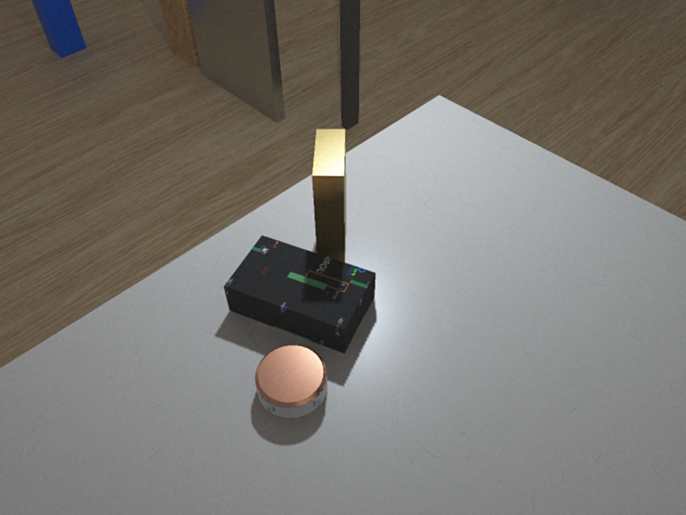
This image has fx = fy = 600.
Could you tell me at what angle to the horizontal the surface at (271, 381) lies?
0 degrees

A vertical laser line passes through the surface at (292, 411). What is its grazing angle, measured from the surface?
1 degree

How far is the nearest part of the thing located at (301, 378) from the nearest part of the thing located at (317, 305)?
0.03m

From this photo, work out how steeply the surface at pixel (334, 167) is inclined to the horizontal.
0 degrees

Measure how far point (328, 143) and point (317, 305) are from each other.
0.21m

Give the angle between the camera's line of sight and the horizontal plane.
48 degrees

